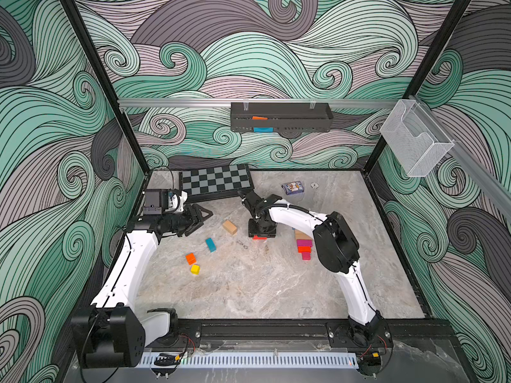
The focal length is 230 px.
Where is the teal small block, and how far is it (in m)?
(212, 246), 0.940 m
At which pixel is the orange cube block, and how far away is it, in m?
(190, 258), 0.896 m
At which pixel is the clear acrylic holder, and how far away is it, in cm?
(414, 137), 79.5 cm
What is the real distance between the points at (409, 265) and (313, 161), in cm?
62.7
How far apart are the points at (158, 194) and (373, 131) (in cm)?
101.2
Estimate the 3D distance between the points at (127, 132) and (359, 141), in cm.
111.2
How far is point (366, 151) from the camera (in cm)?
119.1
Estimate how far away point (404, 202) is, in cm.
99.5
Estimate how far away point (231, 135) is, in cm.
113.1
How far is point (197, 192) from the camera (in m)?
1.094
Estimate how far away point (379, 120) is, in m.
1.058
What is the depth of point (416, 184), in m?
0.926
